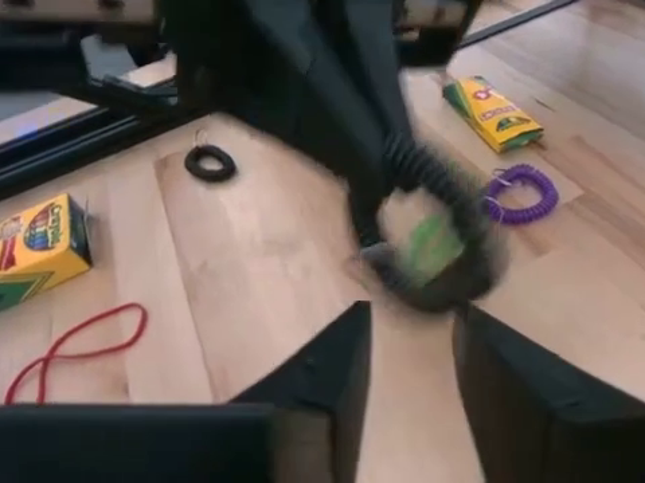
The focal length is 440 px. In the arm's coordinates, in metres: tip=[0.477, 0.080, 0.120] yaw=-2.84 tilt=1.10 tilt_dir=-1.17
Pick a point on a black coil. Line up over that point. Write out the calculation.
Black coil: pixel (437, 180)
Where the gripper would land: (454, 461)
Error right in the image ≈ 0.008 m (as if seen from straight overhead; perspective puts the point's pixel left of the landing spot)
Error up in the image ≈ 0.034 m
Image right, in the arm's axes = (cos(yaw), sin(yaw)) = (cos(-2.84), sin(-2.84)) = (-0.955, -0.297)
Image up, in the arm's axes = (-sin(yaw), cos(yaw)) = (0.297, -0.955)
Move = error right × image right + error up × image up = 0.008 × (-0.955, -0.297) + 0.034 × (0.297, -0.955) = (0.002, -0.035) m
Target = tip + move = (0.477, 0.080) + (0.002, -0.035) = (0.479, 0.045) m
Distance to move = √(0.002² + (-0.035)²) = 0.035 m
Lined up before the move (within 0.02 m)? 0.035 ≥ 0.02, so no
